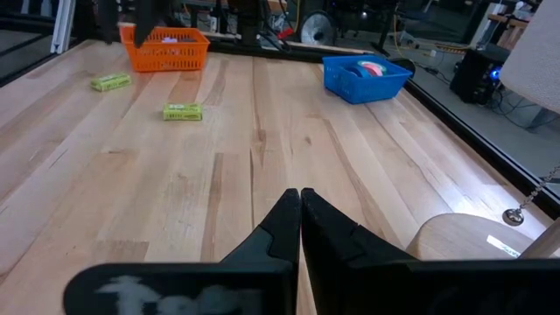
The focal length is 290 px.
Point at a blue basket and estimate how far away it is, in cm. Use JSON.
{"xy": [360, 90], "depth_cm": 50.9}
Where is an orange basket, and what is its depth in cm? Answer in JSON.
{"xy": [160, 56], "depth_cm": 51.9}
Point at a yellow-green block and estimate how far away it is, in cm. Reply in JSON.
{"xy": [178, 112], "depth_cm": 39.8}
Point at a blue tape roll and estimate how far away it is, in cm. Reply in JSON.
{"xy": [359, 70], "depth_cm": 51.6}
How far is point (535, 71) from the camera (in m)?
0.142
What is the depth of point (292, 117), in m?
0.456
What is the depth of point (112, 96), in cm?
43.4
